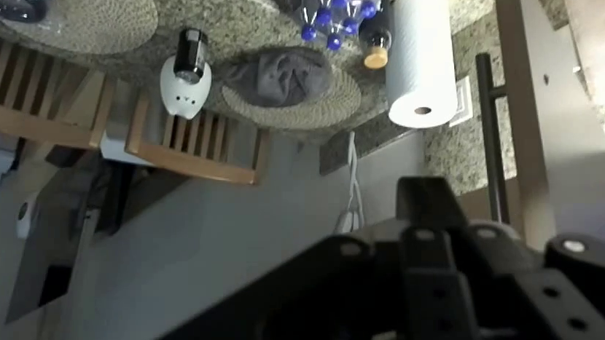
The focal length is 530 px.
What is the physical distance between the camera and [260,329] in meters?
0.095

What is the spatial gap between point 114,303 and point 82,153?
932 millimetres

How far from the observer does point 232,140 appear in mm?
2031

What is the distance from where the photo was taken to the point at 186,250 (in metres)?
2.589

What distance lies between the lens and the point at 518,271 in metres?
0.106

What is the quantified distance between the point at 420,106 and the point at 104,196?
2.481m

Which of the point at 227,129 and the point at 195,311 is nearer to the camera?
the point at 227,129

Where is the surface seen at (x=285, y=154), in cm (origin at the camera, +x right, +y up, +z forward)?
(-6.2, 5.8, 200.2)

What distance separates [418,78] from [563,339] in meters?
1.083

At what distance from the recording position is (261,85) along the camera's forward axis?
4.149ft

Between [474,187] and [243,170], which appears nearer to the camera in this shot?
[474,187]

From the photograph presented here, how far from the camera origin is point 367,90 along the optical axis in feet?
4.709

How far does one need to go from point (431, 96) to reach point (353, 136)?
0.522 meters

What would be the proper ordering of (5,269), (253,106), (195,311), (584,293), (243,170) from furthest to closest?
(5,269) → (195,311) → (243,170) → (253,106) → (584,293)

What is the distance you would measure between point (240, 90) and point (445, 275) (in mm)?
1279

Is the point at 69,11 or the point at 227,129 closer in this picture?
the point at 69,11

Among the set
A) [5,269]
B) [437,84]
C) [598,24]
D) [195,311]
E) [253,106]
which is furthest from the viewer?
[5,269]

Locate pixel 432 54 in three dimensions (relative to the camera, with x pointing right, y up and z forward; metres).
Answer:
(0.283, 0.252, 1.145)

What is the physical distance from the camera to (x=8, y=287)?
14.144 feet

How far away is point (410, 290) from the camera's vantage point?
0.098m

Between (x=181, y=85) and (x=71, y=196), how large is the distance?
7.776 feet

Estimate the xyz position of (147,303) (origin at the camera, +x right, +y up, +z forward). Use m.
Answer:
(-0.808, -0.699, 2.862)

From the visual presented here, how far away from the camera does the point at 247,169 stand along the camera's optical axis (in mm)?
1898
